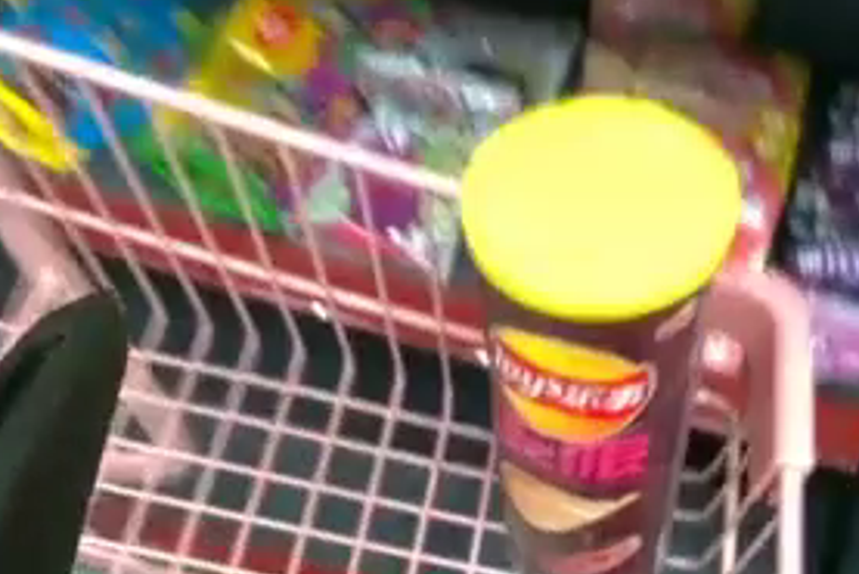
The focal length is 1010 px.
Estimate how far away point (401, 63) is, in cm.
69.4
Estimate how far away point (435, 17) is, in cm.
71.9
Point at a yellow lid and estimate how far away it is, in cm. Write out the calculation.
Pixel: (596, 178)
Opposite edges: (463, 209), (739, 209)
Size in the image = 739 - 463 = 276 px
Physical size: about 7.3 cm
Depth = focal length * physical size / size in the image = 1010 * 7.3 / 276 = 26.7 cm
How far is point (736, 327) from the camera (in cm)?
37.0
